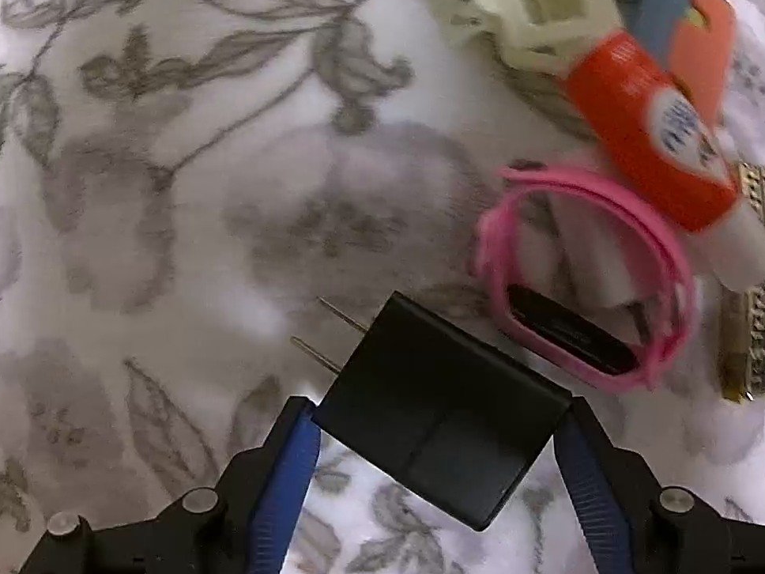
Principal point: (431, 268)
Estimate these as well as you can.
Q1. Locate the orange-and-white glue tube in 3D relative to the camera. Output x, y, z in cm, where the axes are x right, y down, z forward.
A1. (4.6, -4.2, 10.0)

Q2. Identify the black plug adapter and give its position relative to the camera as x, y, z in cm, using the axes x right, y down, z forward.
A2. (0.1, 2.9, 11.0)

